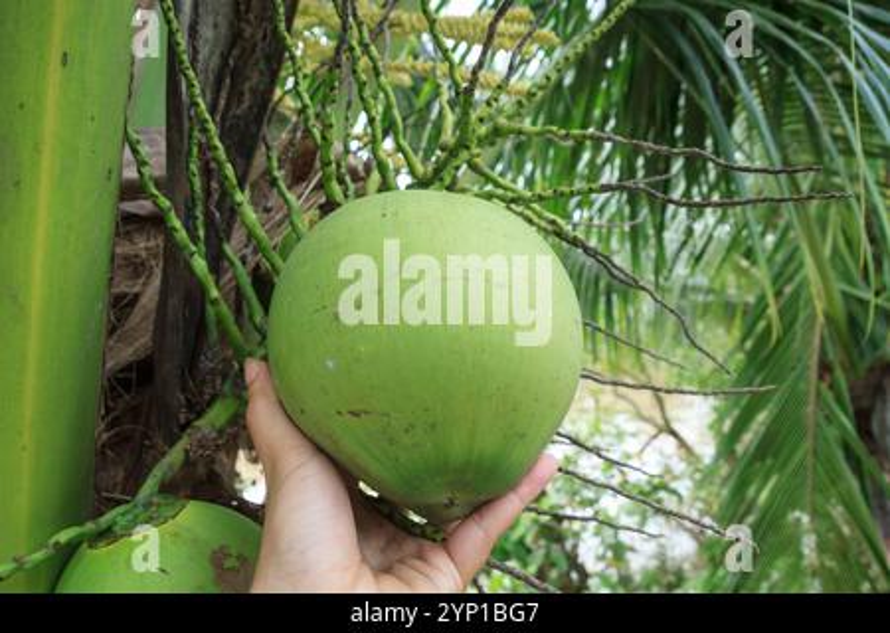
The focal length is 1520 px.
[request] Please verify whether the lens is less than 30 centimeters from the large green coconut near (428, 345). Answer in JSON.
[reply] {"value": false}
